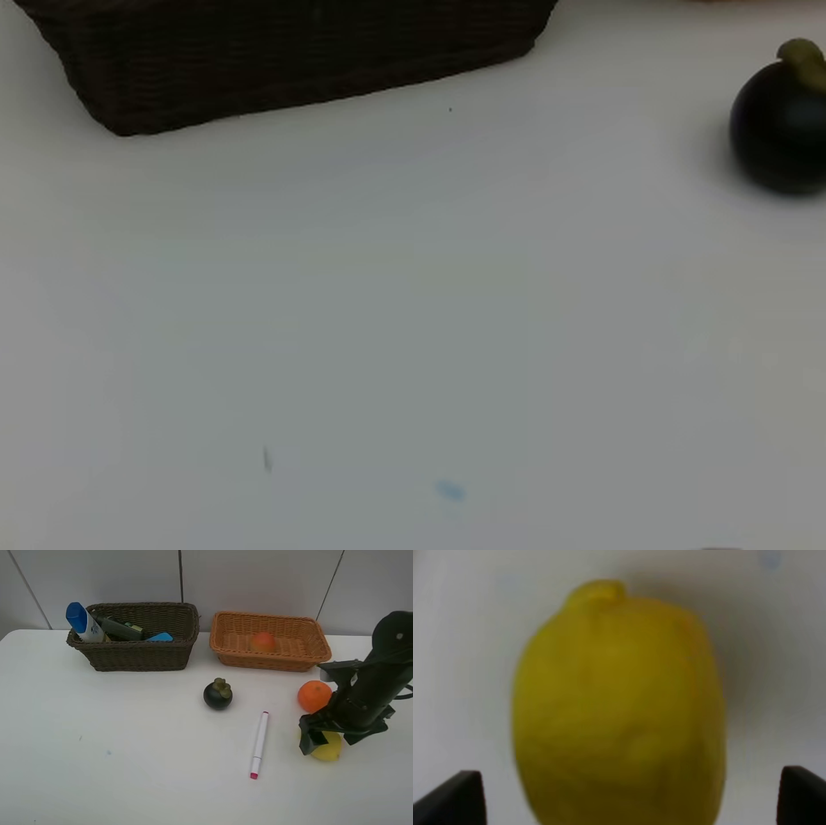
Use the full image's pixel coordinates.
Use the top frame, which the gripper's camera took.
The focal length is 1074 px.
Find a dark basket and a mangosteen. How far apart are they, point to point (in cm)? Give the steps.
Dark basket: pixel (301, 23), depth ≈ 48.2 cm
Mangosteen: pixel (798, 119), depth ≈ 46.9 cm
Offset across the image ≈ 21.9 cm
Depth offset = 48.2 - 46.9 = 1.3 cm
Total distance = √(offset across the image² + depth offset²) = √(21.9² + 1.3²) = 21.9 cm
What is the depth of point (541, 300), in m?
0.47
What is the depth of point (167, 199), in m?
0.50
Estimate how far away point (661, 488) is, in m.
0.41
